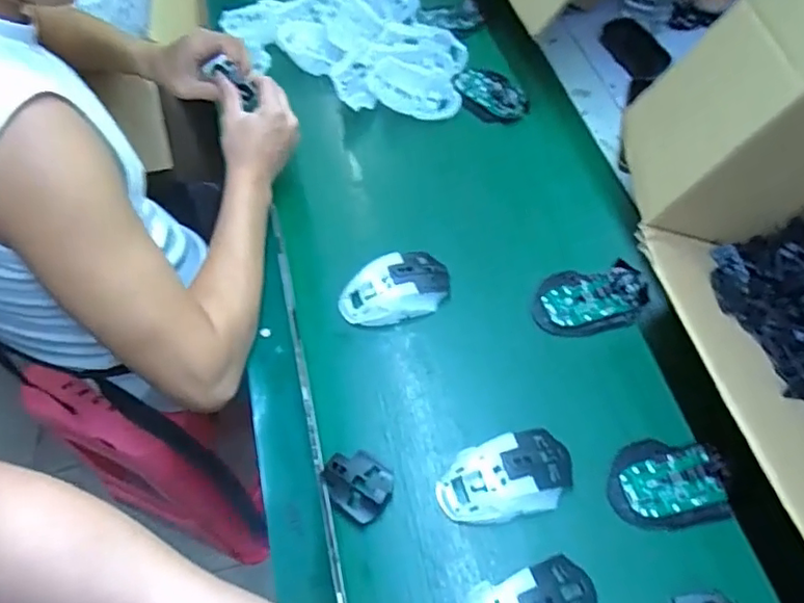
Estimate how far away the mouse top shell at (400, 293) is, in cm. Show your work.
Endpoints: (337, 305), (448, 273)
Actual span ≈ 12.1 cm
Apparent span = sqrt((448 - 337)^2 + (305 - 273)^2) = 116 px
Focal length ≈ 610 px
Depth = focal length * actual span / apparent span = 610 * 12.1 / 116 = 63.6 cm
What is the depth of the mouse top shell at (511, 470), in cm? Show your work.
Endpoints: (435, 496), (571, 462)
Actual span ≈ 12.1 cm
Apparent span = sqrt((571 - 435)^2 + (496 - 462)^2) = 140 px
Depth = focal length * actual span / apparent span = 610 * 12.1 / 140 = 52.7 cm
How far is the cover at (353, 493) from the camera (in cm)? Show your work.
Endpoints: (327, 460), (386, 506)
Actual span ≈ 6.6 cm
Apparent span = sqrt((386 - 327)^2 + (506 - 460)^2) = 75 px
Depth = focal length * actual span / apparent span = 610 * 6.6 / 75 = 53.7 cm
